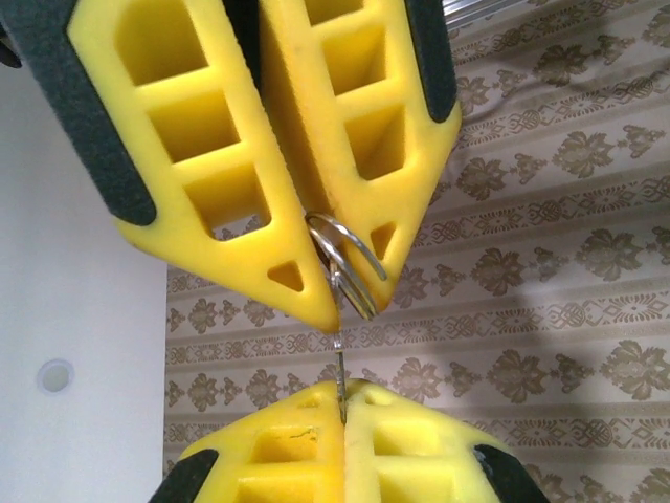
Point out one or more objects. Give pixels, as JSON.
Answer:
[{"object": "key", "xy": [341, 362]}]

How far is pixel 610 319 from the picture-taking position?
0.50 metres

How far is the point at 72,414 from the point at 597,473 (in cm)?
174.0

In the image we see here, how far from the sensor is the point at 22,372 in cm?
151.3

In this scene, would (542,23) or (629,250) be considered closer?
(629,250)

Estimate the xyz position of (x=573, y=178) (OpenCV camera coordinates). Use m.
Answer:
(0.319, -0.100, 0.551)

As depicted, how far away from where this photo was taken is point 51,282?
1.59 metres

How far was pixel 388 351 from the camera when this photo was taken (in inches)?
24.38

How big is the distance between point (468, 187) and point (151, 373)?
1508mm

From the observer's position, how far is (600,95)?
0.56 metres

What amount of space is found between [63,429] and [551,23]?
76.21 inches

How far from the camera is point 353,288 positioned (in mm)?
69

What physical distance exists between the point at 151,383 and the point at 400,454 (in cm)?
179.7

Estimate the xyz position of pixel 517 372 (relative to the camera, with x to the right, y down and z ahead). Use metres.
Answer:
(0.237, 0.159, 0.537)

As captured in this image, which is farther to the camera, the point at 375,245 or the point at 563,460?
the point at 563,460

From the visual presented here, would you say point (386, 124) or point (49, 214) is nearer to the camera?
point (386, 124)

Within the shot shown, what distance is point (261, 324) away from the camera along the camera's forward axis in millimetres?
725

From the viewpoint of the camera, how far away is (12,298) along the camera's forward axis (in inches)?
59.58
